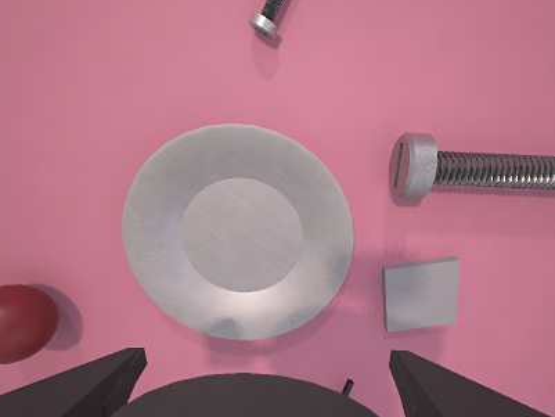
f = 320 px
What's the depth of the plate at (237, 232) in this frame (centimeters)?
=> 21.5 cm
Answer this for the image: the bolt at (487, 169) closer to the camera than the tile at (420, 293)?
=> Yes
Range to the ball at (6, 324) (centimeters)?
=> 19.4 cm
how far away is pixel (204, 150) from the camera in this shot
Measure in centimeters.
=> 19.5 cm
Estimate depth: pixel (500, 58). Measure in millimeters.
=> 187 mm
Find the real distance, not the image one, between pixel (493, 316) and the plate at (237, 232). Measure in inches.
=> 8.1 in
